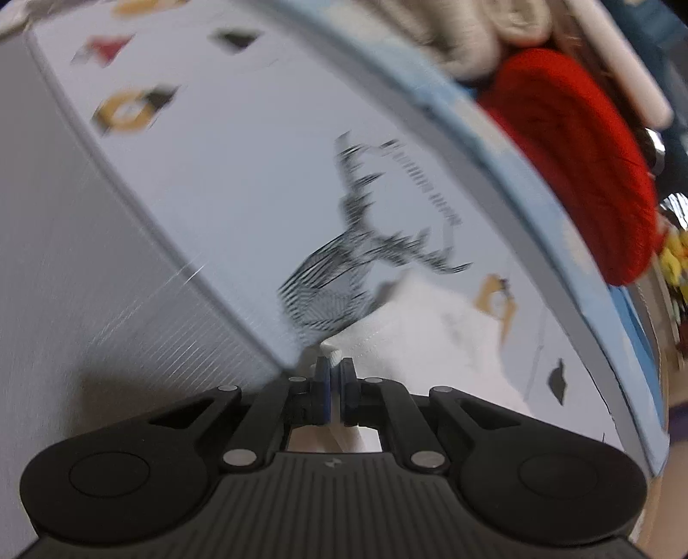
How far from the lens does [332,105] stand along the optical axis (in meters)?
0.316

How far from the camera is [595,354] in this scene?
43.8 cm

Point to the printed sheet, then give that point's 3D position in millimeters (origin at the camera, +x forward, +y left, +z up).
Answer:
(241, 181), at (230, 74, 83)

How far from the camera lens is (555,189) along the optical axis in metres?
0.524

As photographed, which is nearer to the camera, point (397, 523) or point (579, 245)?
point (397, 523)

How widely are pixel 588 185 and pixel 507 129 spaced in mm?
204

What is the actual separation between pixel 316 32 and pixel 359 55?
0.080 metres

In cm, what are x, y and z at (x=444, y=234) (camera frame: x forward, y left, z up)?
(32.0, -11.4, 5.7)

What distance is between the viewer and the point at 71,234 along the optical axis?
156 mm

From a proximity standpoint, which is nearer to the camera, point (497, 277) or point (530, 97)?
point (497, 277)

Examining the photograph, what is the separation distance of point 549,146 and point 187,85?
0.626 meters

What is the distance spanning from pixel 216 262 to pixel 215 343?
54 millimetres

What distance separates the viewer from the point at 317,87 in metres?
0.318

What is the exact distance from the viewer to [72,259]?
0.153m

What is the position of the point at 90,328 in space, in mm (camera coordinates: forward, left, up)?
(148, 147, -24)

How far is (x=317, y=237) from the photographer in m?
0.245

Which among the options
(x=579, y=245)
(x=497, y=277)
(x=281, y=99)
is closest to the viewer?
(x=281, y=99)

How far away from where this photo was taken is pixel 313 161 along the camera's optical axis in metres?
0.270
